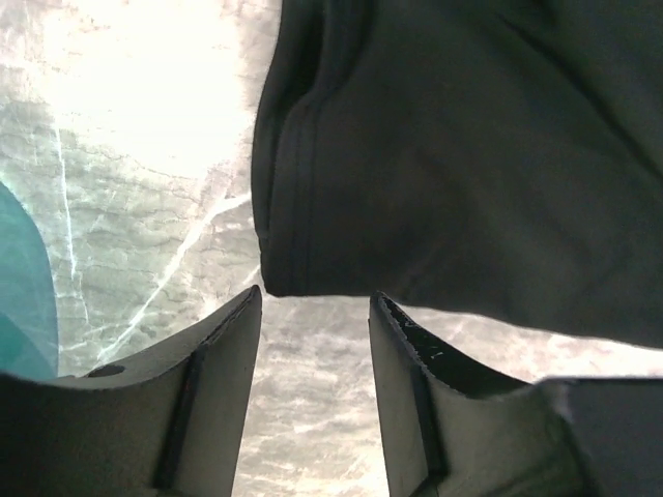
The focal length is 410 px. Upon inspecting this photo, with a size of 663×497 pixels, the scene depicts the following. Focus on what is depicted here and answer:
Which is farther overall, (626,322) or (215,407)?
(626,322)

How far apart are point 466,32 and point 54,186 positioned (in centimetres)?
15.8

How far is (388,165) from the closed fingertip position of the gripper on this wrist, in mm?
58

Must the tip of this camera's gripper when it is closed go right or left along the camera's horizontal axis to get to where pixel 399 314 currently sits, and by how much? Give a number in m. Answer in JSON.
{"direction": "right", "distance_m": 0.026}

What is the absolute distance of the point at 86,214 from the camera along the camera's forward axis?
0.16m

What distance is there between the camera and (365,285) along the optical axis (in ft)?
0.60

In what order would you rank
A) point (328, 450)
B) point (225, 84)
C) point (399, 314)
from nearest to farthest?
point (399, 314)
point (225, 84)
point (328, 450)

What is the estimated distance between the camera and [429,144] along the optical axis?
15.2cm

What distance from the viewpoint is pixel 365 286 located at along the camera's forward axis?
7.28 inches

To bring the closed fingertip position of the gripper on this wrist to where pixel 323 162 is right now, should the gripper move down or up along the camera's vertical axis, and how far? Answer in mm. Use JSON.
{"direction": "up", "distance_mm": 51}

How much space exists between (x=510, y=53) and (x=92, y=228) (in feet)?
0.56

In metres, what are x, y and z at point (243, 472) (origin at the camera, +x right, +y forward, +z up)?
(-0.055, 0.257, -0.142)

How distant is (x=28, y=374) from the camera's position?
0.598 feet

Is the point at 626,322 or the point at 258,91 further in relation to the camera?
the point at 626,322

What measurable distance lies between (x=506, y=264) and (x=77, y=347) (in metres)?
0.20

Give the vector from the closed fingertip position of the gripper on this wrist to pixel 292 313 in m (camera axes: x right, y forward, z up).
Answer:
(-0.012, 0.043, -0.012)

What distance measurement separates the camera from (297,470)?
260 mm

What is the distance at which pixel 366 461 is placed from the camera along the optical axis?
0.26 meters

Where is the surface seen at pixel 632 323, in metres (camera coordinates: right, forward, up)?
(0.156, 0.206, -0.037)

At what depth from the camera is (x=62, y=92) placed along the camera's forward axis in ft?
0.44

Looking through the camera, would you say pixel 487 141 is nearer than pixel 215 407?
No

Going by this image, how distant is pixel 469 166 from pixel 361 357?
0.362ft

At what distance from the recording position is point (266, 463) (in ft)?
0.83

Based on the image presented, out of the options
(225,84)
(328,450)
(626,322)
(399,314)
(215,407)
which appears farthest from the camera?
(328,450)

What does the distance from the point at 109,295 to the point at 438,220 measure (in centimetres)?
14.8

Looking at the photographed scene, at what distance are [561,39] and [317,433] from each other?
22.6 cm

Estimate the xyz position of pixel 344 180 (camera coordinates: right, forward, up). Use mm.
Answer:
(6, 157, 27)
